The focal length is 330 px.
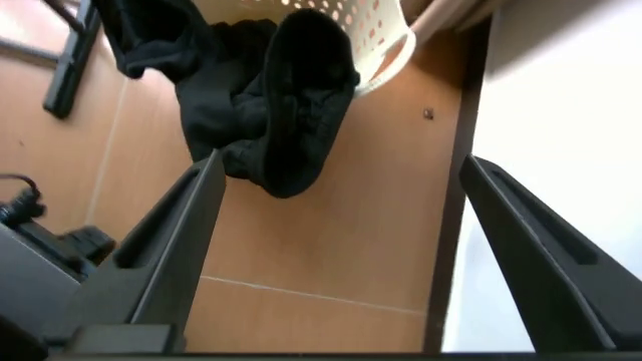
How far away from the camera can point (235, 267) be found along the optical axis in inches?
28.59

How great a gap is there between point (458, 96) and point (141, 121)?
77.5 cm

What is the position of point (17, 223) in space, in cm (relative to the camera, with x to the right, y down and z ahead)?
(-44.7, 6.2, 47.6)

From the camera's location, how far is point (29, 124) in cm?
70.5

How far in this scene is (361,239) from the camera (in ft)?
2.495

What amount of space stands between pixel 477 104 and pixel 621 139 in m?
0.364

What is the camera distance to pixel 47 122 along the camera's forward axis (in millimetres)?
709

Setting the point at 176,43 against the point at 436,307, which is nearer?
the point at 176,43

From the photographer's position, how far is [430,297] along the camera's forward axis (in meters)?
0.763

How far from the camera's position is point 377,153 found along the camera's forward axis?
0.784m

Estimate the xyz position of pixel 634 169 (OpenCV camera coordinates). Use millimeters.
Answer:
(405, -14, 407)

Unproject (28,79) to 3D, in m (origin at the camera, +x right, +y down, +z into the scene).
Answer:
(-0.645, -0.227, 0.713)

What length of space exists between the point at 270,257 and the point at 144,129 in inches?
16.01

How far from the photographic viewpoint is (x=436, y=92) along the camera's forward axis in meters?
0.820

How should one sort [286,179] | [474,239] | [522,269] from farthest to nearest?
[474,239], [286,179], [522,269]

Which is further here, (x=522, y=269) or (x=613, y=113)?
(x=613, y=113)

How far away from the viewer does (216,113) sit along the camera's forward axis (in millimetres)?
410

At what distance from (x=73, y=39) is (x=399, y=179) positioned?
789 millimetres

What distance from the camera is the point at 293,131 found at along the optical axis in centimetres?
41.8

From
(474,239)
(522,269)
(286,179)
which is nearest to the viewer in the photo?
(522,269)

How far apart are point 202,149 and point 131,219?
40.6 centimetres

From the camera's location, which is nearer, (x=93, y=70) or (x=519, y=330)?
(x=519, y=330)

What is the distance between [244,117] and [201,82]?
0.086 metres
